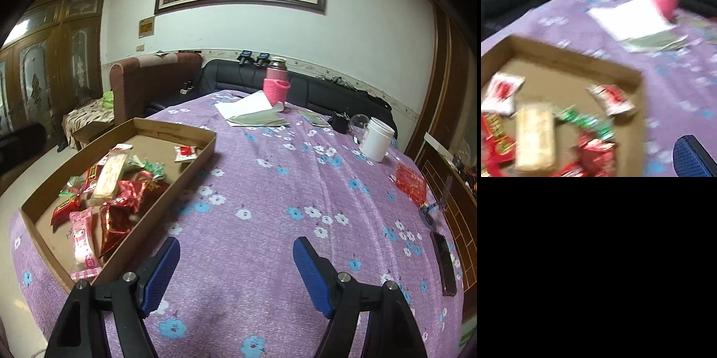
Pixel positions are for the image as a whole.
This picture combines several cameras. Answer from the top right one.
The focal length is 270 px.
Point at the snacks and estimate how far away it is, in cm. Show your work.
Pixel: (536, 143)
Edge pixels: (515, 137), (555, 137)
Apparent size = 555 - 515 = 40 px
Real size ≈ 3.9 cm
Distance = focal length × real size / apparent size = 270 × 3.9 / 40 = 26.3 cm
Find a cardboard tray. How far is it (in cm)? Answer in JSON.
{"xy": [635, 128], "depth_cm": 30.3}
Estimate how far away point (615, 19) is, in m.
0.60
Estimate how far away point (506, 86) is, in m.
0.33
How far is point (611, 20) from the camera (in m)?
0.59
